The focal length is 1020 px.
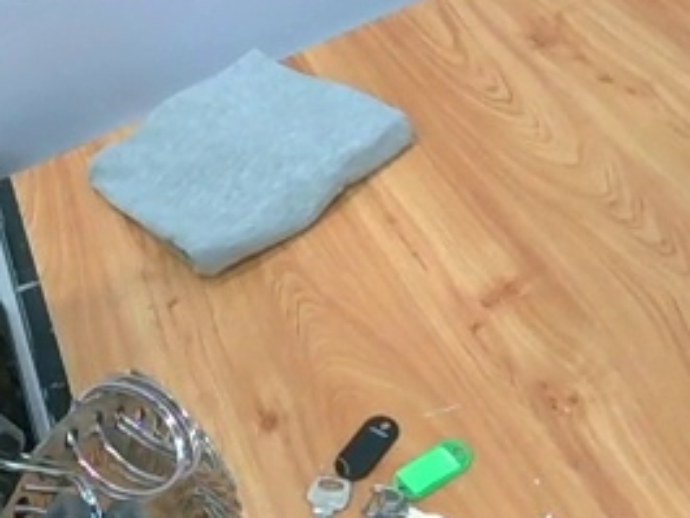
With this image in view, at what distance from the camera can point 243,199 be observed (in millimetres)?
739

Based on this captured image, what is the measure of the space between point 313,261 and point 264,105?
0.162 metres

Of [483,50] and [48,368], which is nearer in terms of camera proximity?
[48,368]

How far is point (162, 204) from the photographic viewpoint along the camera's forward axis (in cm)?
75.7

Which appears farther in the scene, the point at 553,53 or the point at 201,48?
the point at 201,48

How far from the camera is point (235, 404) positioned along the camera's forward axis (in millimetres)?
644

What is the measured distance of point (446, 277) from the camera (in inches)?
27.22

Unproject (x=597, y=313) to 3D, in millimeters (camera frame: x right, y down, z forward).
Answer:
(149, 35, 653)

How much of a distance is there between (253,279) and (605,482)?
0.271 metres

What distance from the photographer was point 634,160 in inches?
29.08

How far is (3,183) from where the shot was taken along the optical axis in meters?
0.857

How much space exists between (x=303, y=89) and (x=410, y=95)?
8.2 cm

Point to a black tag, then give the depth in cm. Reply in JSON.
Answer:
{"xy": [365, 446], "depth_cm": 60.4}

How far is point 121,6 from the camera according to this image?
0.862 meters

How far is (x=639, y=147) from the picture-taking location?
74.7 centimetres

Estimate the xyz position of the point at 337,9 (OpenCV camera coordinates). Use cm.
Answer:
(-1.1, -22.0, 95.0)

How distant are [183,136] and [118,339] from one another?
19.0 centimetres

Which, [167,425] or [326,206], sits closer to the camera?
[167,425]

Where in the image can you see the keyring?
[126, 438]
